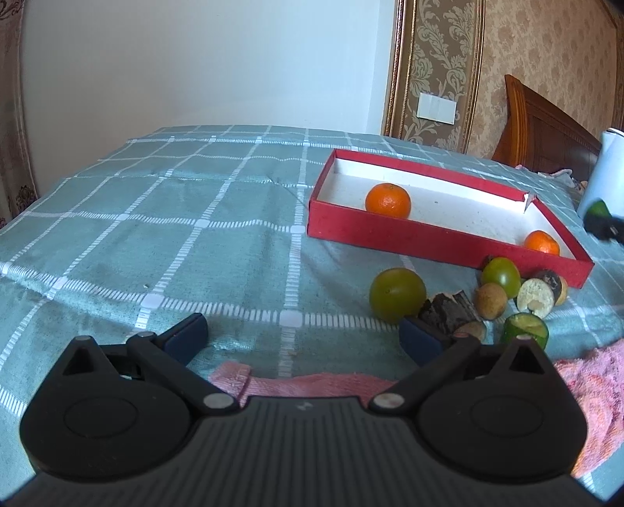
In camera coordinates, pixel column 403, row 285 has a depth of 6.2 inches.
The 3D distance between pixel column 403, row 285 and pixel column 367, row 394 comes to 2.7 inches.
From where the picture was taken, pixel column 191, row 438 is about 1.8 inches away.
Pixel column 191, row 438 and pixel column 198, row 133 sit about 25.3 inches from each other.
From the viewpoint, pixel column 198, row 133 is farther than pixel column 367, row 394 by approximately 18.4 inches.
Taking depth into account, pixel column 301, row 328 and pixel column 232, row 36 are 34.0 inches apart.
Of pixel column 301, row 328 and pixel column 309, row 132, the more remote from the camera is pixel column 309, row 132.
